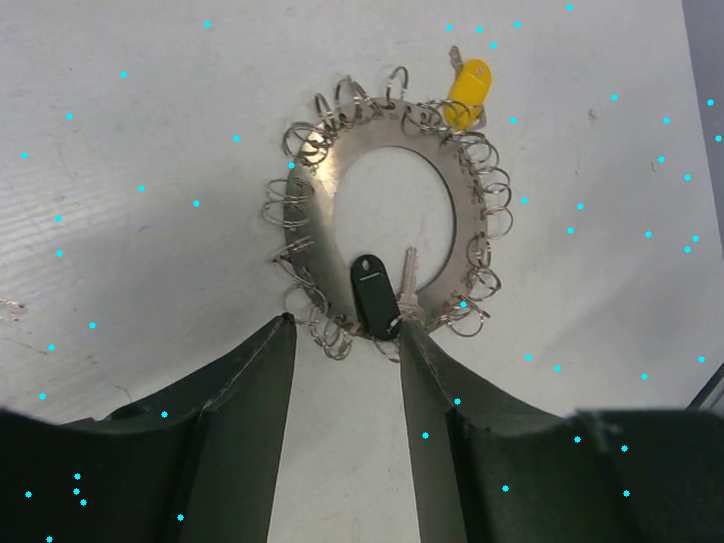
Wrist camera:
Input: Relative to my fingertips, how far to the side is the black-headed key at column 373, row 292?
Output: right by 1.2 cm
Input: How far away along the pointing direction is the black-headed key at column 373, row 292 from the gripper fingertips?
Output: 6.8 cm
